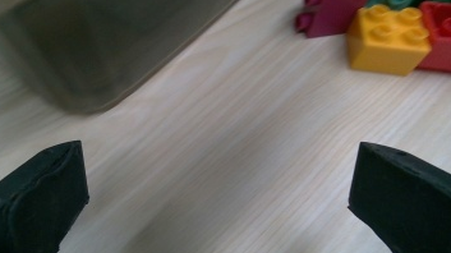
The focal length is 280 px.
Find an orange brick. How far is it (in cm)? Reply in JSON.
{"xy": [389, 38], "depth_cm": 14.5}
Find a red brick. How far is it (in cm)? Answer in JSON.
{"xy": [446, 28], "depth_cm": 14.4}
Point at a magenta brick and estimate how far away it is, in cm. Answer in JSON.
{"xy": [331, 4], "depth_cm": 15.5}
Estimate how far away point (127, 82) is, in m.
0.151
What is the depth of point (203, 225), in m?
0.120
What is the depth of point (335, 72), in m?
0.162
